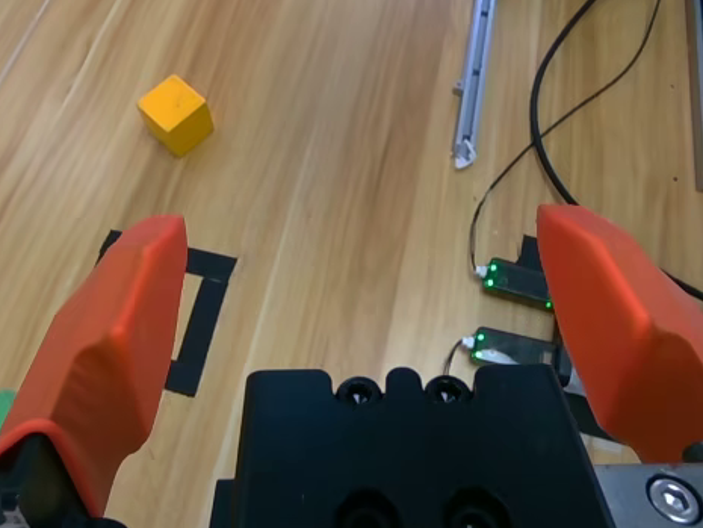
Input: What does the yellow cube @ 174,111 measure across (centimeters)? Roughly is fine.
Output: Probably around 5 cm.
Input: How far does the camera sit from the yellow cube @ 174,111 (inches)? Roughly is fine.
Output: Its depth is about 18 in.
